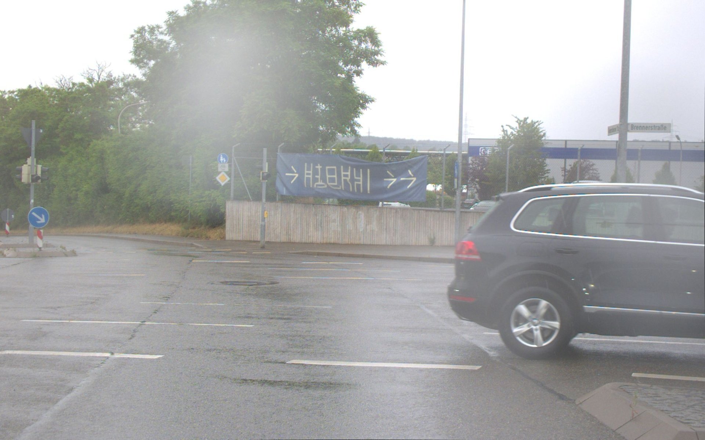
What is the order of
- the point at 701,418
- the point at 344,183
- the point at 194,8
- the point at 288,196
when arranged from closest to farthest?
the point at 701,418 → the point at 344,183 → the point at 288,196 → the point at 194,8

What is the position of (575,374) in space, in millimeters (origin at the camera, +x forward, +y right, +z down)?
(11269, 2018, 1420)

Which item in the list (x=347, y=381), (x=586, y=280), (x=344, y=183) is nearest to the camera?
(x=347, y=381)

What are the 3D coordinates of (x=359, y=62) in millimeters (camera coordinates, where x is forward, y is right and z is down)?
(50942, 373, -6176)

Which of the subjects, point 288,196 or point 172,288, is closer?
point 172,288

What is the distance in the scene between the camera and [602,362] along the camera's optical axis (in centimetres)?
1204

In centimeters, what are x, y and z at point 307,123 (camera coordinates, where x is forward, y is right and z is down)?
(4801, -162, -350)

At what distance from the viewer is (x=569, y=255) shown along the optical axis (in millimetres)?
12084

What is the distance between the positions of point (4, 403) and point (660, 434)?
4907 mm

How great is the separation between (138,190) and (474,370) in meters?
60.9

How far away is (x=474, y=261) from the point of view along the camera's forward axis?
12310mm

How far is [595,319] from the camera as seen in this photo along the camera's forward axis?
11.9 m

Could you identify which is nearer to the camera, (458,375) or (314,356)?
(458,375)

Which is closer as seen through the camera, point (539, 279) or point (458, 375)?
point (458, 375)

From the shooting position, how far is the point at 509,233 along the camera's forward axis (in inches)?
490

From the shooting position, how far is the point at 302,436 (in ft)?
26.3

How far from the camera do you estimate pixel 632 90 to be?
1971cm

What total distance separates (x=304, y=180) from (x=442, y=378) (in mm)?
34338

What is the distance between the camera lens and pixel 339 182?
4359 cm

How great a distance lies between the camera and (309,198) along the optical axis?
49.2m

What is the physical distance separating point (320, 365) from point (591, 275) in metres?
2.71

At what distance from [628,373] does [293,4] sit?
3649cm

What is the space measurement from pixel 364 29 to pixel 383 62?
1769 mm
